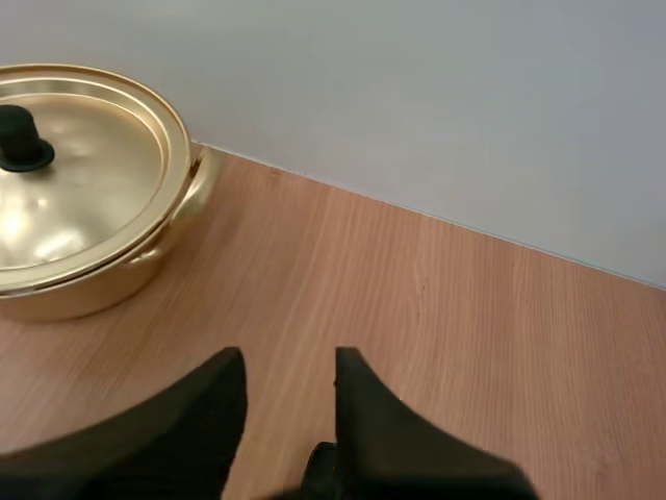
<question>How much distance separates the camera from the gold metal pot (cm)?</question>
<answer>22.4 centimeters</answer>
